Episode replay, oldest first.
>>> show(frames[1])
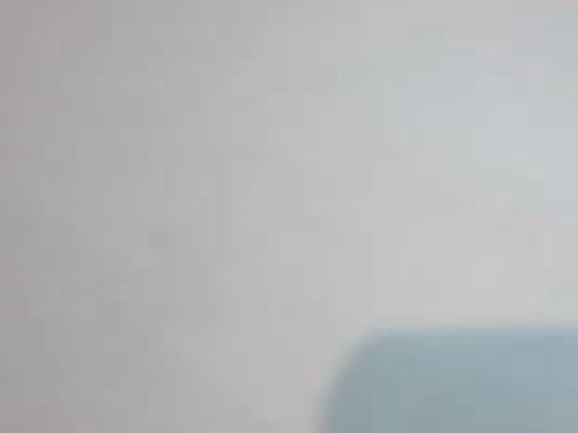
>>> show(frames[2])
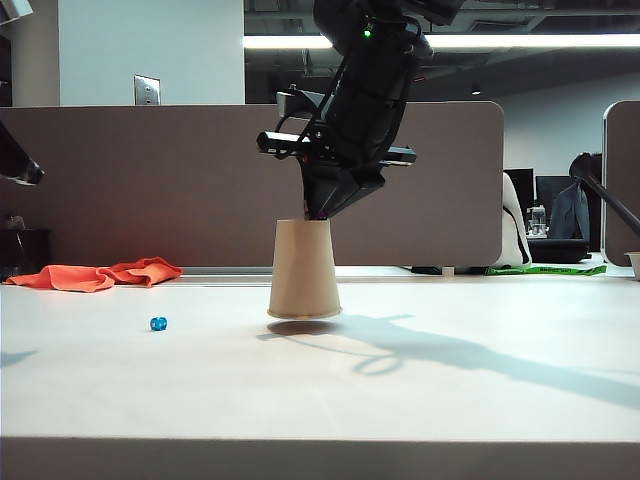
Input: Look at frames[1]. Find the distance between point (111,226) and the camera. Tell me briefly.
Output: I'd say 24.6 cm.
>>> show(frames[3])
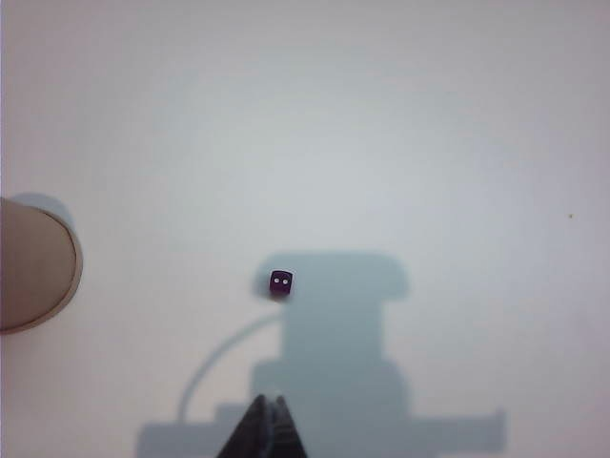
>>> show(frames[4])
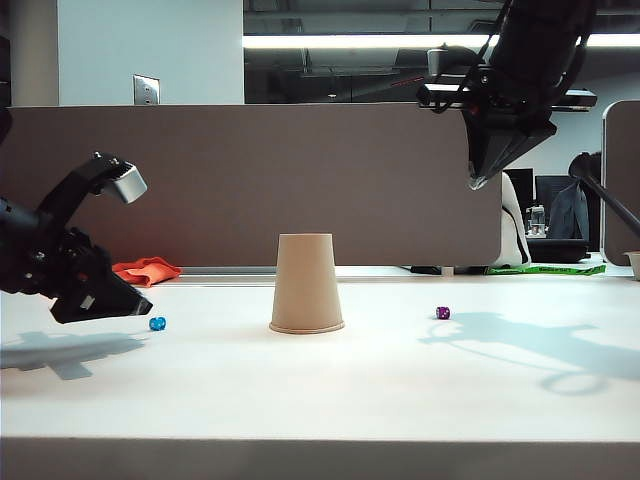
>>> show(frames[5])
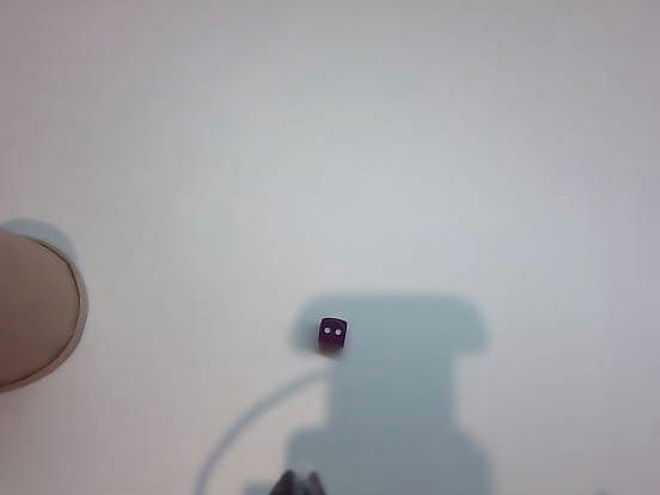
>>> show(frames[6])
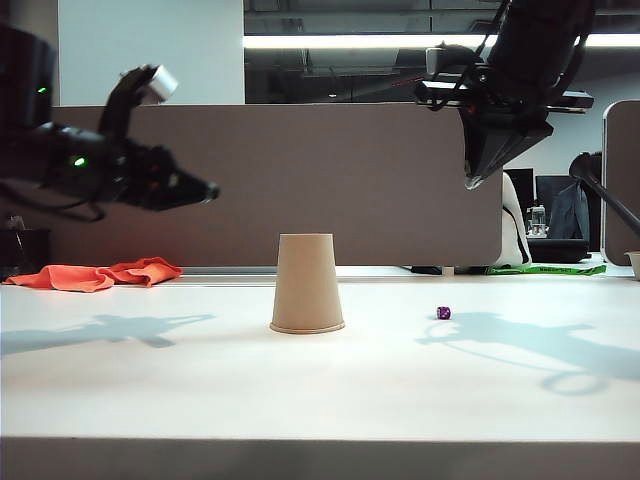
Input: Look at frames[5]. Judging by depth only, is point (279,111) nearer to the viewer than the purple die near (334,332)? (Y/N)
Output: N
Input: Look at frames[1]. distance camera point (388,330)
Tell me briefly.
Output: Maybe 22.6 cm.
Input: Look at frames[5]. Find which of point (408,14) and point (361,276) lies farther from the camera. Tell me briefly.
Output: Point (408,14) is more distant.
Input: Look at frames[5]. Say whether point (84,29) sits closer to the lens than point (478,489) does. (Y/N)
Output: N
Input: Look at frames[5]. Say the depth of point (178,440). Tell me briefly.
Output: 24.2 cm from the camera.
